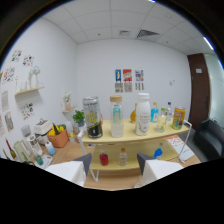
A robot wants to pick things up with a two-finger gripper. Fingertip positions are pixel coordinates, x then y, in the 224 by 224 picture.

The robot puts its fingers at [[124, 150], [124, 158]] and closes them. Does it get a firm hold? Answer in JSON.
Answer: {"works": true}

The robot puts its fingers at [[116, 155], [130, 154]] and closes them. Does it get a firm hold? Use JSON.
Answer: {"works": true}

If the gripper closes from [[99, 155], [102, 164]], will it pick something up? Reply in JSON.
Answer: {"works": false, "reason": "finger_hits_object"}

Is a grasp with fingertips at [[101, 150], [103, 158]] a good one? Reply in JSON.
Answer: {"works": true}

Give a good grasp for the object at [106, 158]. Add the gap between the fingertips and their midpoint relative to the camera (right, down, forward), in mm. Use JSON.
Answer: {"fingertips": [[97, 155], [108, 153]], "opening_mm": 50, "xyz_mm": [-39, 185, 352]}

